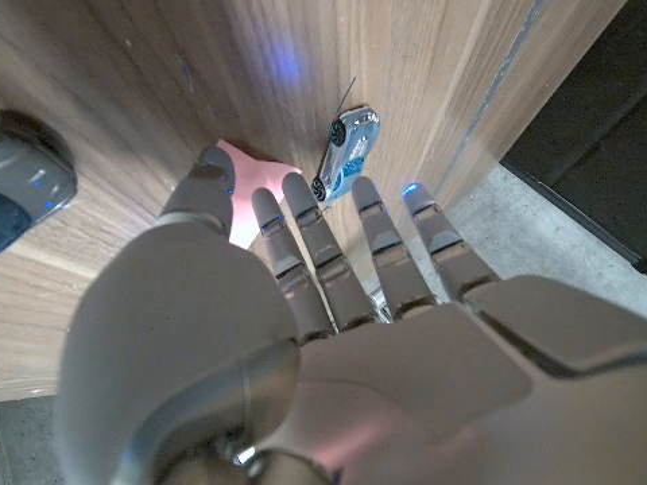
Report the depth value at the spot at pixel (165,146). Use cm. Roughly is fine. 12 cm.
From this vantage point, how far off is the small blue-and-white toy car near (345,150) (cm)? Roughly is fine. 20 cm.
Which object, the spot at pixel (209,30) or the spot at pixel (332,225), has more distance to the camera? The spot at pixel (332,225).
